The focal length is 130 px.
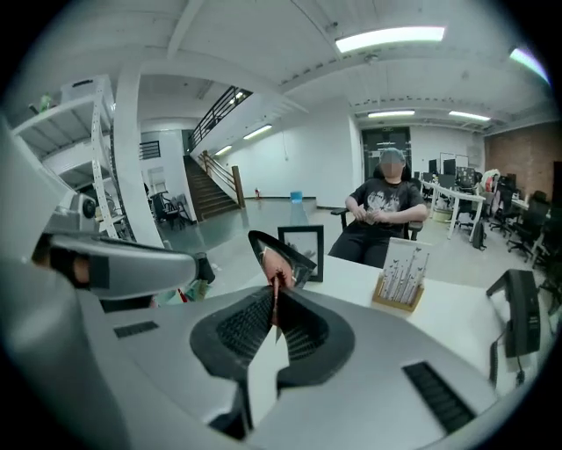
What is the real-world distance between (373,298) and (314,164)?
12.000 feet

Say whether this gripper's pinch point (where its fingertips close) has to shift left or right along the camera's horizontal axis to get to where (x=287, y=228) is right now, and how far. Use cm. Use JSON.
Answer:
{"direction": "right", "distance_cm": 2.7}

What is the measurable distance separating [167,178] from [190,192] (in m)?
1.114

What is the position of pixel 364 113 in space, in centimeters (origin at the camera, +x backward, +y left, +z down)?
(-283.1, -250.7, -318.4)

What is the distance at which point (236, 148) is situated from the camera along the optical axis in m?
4.934

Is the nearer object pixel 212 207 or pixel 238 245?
pixel 238 245

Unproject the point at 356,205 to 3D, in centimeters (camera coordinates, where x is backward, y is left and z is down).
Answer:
(-99.4, -62.9, -14.0)

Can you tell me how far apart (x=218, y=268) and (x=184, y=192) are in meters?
2.300

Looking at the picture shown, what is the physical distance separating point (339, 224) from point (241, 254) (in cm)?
197.5

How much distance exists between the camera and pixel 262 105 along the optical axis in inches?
96.04

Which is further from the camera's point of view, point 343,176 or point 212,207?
point 212,207

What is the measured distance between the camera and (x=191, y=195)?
2869mm

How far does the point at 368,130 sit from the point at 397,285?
5856mm

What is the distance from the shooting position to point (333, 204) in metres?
3.449

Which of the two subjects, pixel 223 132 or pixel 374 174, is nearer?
pixel 374 174

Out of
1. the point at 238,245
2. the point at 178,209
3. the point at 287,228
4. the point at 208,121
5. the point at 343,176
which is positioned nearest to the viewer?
the point at 287,228

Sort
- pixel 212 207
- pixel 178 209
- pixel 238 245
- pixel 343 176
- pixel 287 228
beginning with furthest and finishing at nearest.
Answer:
pixel 212 207
pixel 343 176
pixel 178 209
pixel 238 245
pixel 287 228

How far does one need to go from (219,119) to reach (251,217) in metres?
3.896

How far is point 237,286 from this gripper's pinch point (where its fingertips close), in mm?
1342

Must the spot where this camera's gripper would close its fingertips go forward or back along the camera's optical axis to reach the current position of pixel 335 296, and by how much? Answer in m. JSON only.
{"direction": "forward", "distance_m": 0.163}

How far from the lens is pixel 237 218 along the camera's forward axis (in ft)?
10.115

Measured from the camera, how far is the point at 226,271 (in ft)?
4.701

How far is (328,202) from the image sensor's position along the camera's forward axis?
11.529 feet

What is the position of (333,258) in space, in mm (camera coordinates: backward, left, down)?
(-405, -175, 119)

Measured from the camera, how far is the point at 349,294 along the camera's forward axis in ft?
0.870

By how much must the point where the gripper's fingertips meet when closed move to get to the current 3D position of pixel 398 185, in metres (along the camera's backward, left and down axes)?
(-0.686, -0.914, -0.331)

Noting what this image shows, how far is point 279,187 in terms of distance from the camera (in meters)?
4.375
